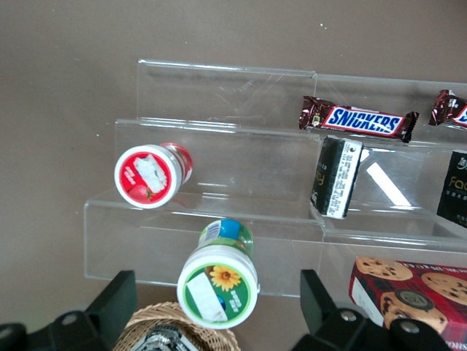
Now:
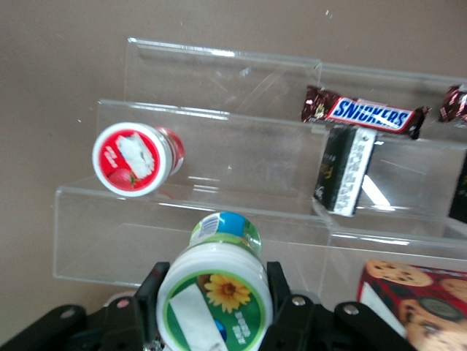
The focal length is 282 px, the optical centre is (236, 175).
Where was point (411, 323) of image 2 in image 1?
[387, 312]
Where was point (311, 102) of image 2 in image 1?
[308, 111]
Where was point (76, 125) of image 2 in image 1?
[95, 139]
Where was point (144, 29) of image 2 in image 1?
[153, 50]
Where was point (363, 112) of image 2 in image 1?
[356, 119]
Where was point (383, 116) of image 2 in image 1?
[376, 122]
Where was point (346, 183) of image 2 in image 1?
[337, 189]
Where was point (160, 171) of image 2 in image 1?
[171, 186]
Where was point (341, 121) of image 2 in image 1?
[336, 128]
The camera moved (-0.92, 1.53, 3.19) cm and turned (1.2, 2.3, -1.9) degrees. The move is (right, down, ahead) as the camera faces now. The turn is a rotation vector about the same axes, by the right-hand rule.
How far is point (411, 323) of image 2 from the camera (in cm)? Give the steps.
Match in image 1: (387, 312)
Lens distortion: small
With the camera's turn undone = (387, 312) rotated by (-1.2, -2.3, 1.9) degrees = (370, 321)
Shift in x = 370 - 411 = -41 px
Pixels from centre = 370 - 236 = 134 px
Depth = (focal length × move right - pixels from centre × move ahead) / shift = (282 × (-0.92) - 134 × 3.19) / (-41) = (-259.44 - 427.46) / (-41) = -686.9 / (-41) = 16.8 cm
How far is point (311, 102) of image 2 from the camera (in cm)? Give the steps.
Match in image 1: (308, 111)
Lens distortion: small
With the camera's turn undone = (308, 111) rotated by (-1.2, -2.3, 1.9) degrees = (298, 120)
Shift in y = 120 - 102 = 18 px
Pixels from centre = 120 - 175 = -55 px
Depth = (focal length × move down - pixels from centre × move ahead) / shift = (282 × 1.53 - (-55) × 3.19) / 18 = (431.46 - (-175.45)) / 18 = 606.91 / 18 = 33.7 cm
